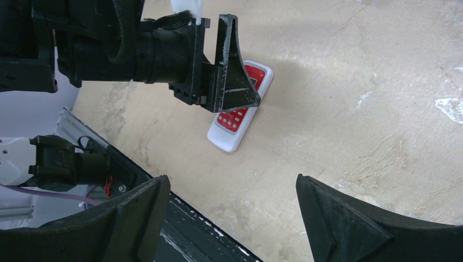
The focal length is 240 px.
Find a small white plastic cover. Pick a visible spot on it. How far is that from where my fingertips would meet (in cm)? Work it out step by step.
Where the fingertips would meet: at (232, 176), depth ~ 14.8 cm
Small white plastic cover: at (16, 148), depth ~ 35.1 cm
Forward = object depth - fingertip depth = 35.1 - 14.8 = 20.3 cm
Right of the fingertips ~ -32.7 cm
Down from the fingertips ~ -0.5 cm
Distance = sqrt(forward**2 + right**2 + down**2) = sqrt(20.3**2 + (-32.7)**2 + (-0.5)**2) = 38.5 cm
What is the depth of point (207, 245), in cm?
34.7
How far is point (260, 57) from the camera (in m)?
0.354
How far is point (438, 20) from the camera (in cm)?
24.7
